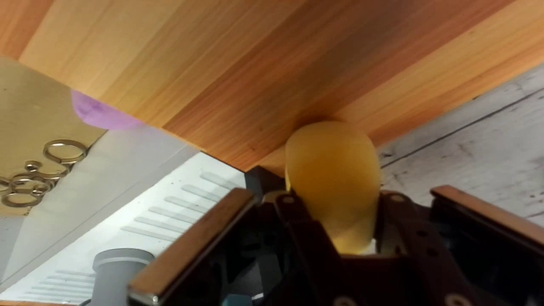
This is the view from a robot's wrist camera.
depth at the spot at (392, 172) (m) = 0.186
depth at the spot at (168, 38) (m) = 0.118
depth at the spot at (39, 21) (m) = 0.108
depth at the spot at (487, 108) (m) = 0.164
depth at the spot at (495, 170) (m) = 0.154
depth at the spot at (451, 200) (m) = 0.124
